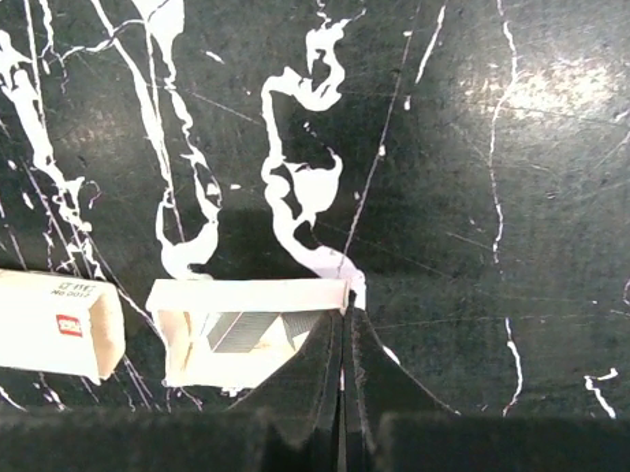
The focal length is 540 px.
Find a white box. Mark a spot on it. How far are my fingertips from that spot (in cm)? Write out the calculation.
Where the fingertips would meet: at (343, 323), depth: about 14.9 cm
White box: at (22, 320), depth: about 16.8 cm
Ahead = object depth - fingertip depth = 16.8 - 14.9 = 1.9 cm
Right of the fingertips: about -10.2 cm
Down from the fingertips: about 0.2 cm
Distance = sqrt(ahead^2 + right^2 + down^2) = sqrt(1.9^2 + (-10.2)^2 + 0.2^2) = 10.4 cm
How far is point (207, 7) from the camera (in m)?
0.130
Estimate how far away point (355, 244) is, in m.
0.163
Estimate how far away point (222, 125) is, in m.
0.146
